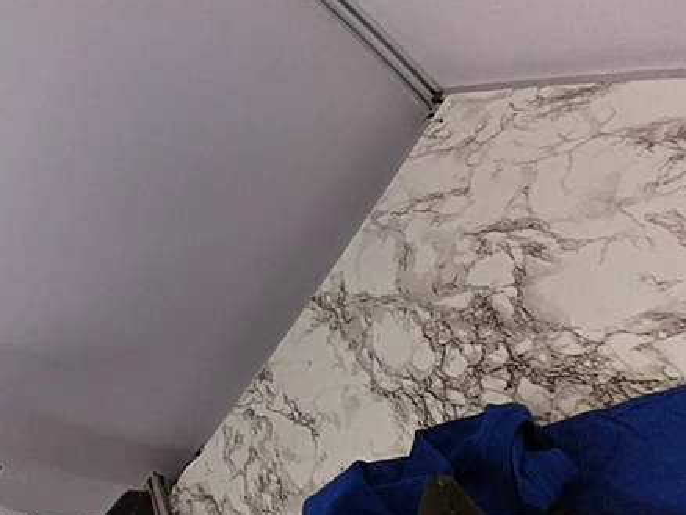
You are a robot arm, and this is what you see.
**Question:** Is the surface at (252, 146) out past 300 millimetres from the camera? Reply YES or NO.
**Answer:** YES

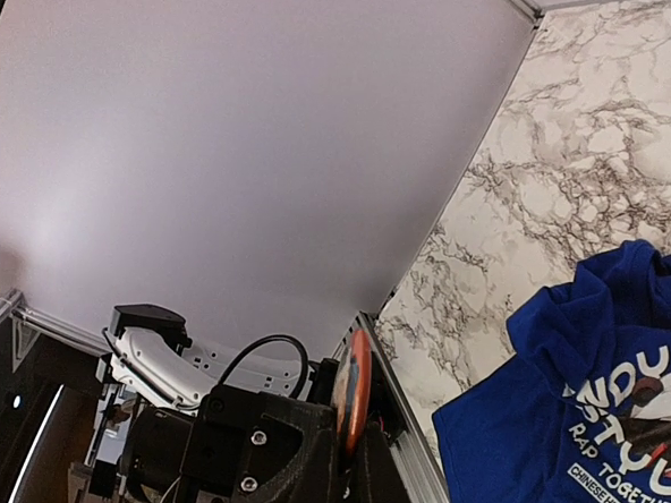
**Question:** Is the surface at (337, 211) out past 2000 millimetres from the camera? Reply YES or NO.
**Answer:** NO

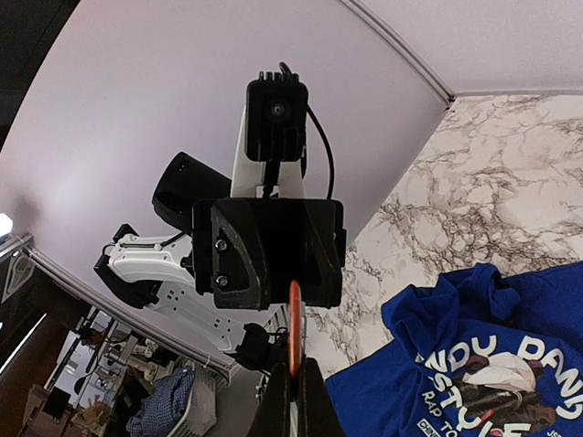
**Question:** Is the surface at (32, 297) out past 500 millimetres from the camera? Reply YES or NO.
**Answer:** YES

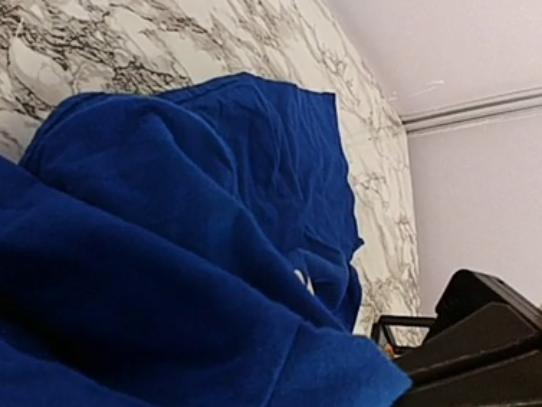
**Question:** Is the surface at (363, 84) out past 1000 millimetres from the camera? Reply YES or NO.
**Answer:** NO

